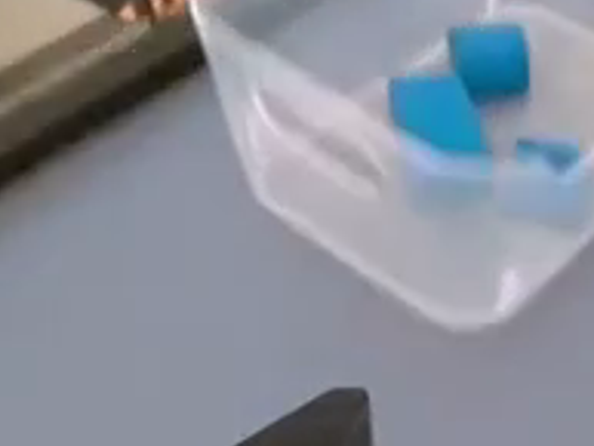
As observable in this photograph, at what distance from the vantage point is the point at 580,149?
387 mm

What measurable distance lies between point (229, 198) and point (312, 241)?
0.128ft

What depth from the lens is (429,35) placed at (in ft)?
1.464

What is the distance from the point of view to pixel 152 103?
43.2 cm

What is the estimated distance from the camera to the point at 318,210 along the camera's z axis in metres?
0.350

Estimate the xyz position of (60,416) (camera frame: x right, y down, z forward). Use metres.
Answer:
(-0.068, 0.059, 0.321)

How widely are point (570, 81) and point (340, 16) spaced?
0.101m

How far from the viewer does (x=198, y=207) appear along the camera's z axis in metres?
0.383

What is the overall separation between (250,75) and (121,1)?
174.9 centimetres

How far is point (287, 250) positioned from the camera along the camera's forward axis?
36.4cm

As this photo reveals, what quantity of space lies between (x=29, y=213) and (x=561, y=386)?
20.1 centimetres

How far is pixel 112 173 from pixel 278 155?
0.272 feet

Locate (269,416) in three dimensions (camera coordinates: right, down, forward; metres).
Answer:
(-0.007, 0.059, 0.313)

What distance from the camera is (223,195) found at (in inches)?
15.27

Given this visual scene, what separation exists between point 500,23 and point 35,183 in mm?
209

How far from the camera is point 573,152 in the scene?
38.3 cm

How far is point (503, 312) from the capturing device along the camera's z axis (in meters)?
0.330

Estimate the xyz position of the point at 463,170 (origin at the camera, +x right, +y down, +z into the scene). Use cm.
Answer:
(4.7, -1.5, 28.0)
